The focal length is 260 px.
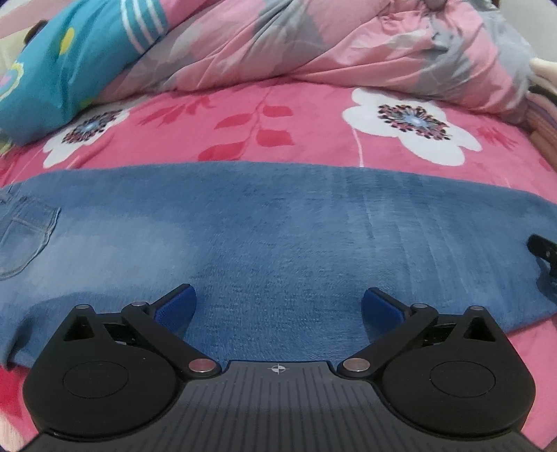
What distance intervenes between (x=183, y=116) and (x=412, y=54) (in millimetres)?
421

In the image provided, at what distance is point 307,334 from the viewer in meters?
0.131

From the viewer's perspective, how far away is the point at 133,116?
377 millimetres

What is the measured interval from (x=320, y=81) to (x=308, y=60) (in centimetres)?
4.6

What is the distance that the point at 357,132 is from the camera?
31.6 cm

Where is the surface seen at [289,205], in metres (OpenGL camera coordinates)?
(0.007, 0.018, -0.193)

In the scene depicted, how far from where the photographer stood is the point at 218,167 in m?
0.220

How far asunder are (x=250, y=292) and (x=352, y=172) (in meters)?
0.134

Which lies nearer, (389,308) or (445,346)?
(445,346)

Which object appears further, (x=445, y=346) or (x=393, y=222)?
(x=393, y=222)

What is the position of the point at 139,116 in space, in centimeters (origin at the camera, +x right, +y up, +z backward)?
(-24.6, 19.7, -37.8)

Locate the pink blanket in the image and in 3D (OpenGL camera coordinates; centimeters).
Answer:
[313,115], at (5.0, 16.6, -35.2)

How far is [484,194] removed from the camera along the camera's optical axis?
202 millimetres

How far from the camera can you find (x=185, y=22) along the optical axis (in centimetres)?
35.1

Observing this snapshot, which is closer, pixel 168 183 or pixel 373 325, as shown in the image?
pixel 373 325

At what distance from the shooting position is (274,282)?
5.99 inches

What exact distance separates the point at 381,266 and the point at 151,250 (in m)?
0.156

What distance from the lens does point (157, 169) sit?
0.224 metres
